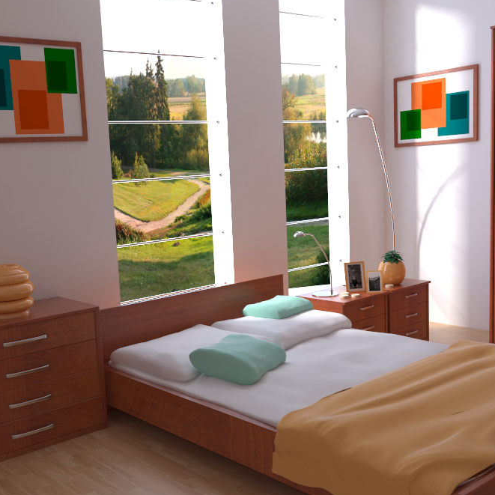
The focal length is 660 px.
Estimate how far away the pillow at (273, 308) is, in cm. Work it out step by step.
Edge pixels: (244, 307), (312, 307)
Actual size ~ 40.1 cm
Apparent size = 312 - 244 = 68 px
Distance = focal length * actual size / apparent size = 660 * 40.1 / 68 = 389.2 cm
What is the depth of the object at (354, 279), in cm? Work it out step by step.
Edge pixels: (354, 262), (356, 292)
Actual size ~ 19.3 cm
Apparent size = sqrt((356 - 354)**2 + (292 - 262)**2) = 30 px
Distance = focal length * actual size / apparent size = 660 * 19.3 / 30 = 424.6 cm
